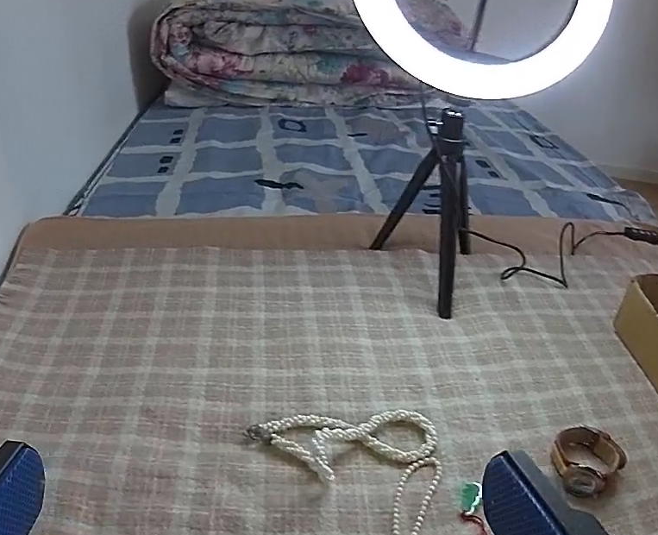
### I want to know how far the tripod located at <451, 238> is from the camera. Use inches. A rough figure will do.
About 21 inches

### Need depth of the plaid blanket located at <171, 359> from the camera. Use inches. A rough figure will do.
About 17 inches

### How far away from the viewer does the folded quilt located at <283, 40> sit? Use inches. A rough figure will do.
About 44 inches

### distance camera the brown-strap watch located at <589, 458>
Use inches. A rough figure will do.
About 15 inches

### What's the camera depth reading for point <406, 502>? Use inches. A rough figure will do.
About 13 inches

### Say the depth of point <398, 369>. Use inches. A rough figure will do.
About 18 inches

